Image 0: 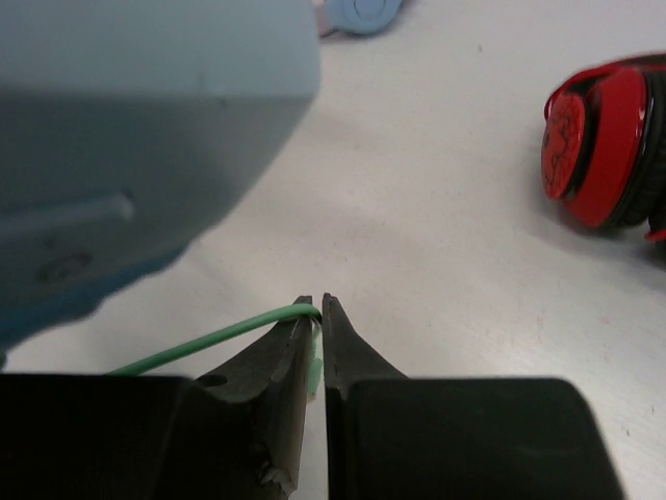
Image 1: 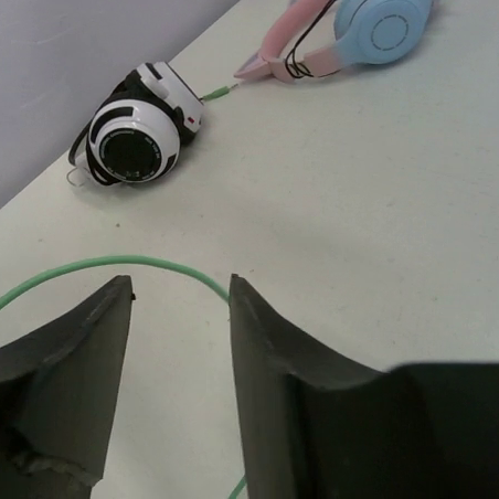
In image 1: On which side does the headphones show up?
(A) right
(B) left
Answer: (B)
